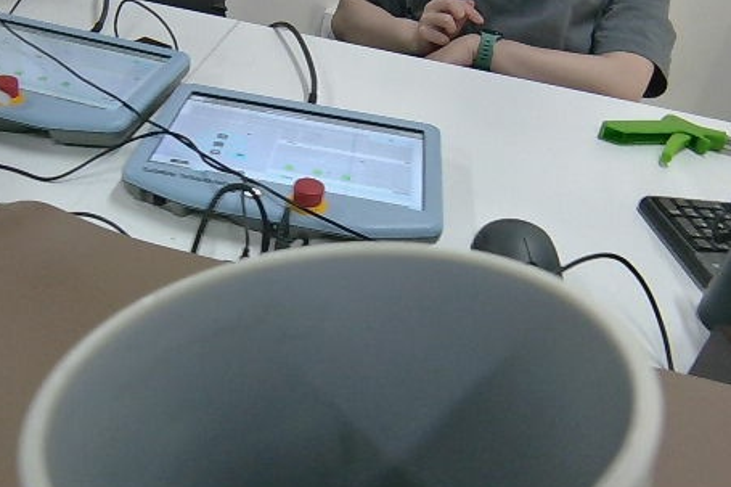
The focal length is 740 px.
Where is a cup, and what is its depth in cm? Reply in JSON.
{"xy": [339, 426], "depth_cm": 14.9}
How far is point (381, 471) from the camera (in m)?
0.151
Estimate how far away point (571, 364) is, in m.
0.119
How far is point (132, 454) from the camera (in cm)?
12.6
